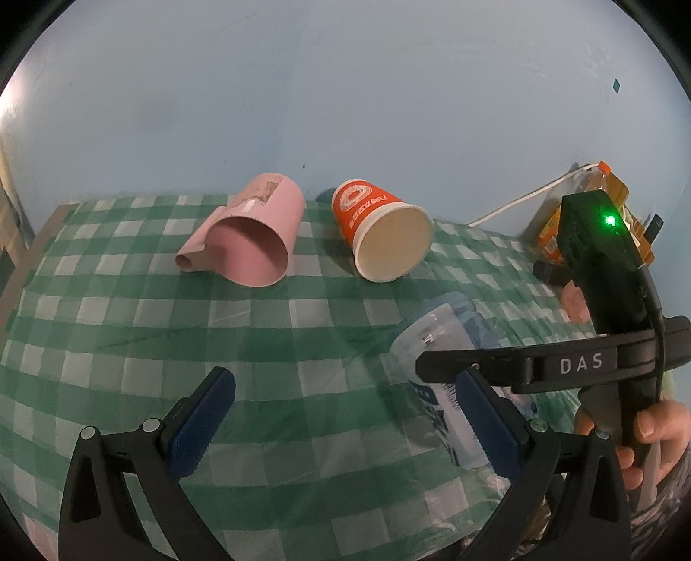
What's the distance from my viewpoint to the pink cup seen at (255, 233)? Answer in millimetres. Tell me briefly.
Somewhere near 240 mm.
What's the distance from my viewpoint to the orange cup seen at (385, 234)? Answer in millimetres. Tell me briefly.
Somewhere near 278 mm.
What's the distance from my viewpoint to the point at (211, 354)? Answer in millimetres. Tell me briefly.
Somewhere near 175 mm.
